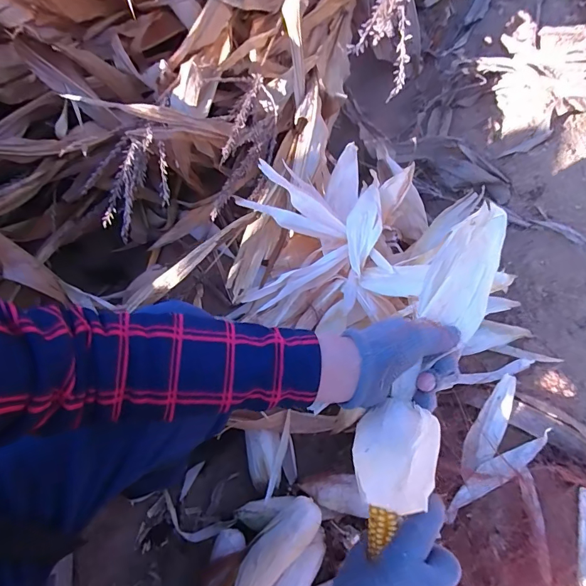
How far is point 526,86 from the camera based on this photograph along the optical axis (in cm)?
108.5

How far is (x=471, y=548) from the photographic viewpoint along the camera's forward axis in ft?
1.720

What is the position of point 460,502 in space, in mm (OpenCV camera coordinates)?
(253, 317, 584)

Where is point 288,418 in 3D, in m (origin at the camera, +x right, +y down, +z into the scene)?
(-0.007, 0.210, 0.648)

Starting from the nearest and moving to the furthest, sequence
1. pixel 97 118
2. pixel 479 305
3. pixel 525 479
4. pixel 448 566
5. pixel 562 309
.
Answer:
pixel 448 566 → pixel 479 305 → pixel 525 479 → pixel 97 118 → pixel 562 309

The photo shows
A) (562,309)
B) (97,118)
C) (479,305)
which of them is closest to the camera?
(479,305)

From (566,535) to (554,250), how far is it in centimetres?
52.0

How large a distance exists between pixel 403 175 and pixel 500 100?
0.717 m

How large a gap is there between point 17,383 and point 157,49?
2.533 ft

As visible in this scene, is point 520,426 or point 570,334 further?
point 570,334

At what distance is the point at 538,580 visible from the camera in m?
0.476

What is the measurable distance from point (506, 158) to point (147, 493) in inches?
41.78

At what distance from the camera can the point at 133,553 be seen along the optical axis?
24.42 inches

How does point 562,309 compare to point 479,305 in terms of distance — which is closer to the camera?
point 479,305

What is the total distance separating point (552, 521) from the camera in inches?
20.46

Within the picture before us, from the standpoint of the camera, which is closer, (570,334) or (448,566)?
(448,566)

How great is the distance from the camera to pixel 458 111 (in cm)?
116.3

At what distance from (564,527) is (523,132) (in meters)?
0.894

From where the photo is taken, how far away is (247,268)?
59.7 centimetres

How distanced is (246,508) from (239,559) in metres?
0.073

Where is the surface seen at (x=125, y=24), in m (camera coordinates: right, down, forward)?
(-0.306, -0.491, 0.703)

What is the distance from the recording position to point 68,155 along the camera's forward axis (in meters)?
0.613

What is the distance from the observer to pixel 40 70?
583mm
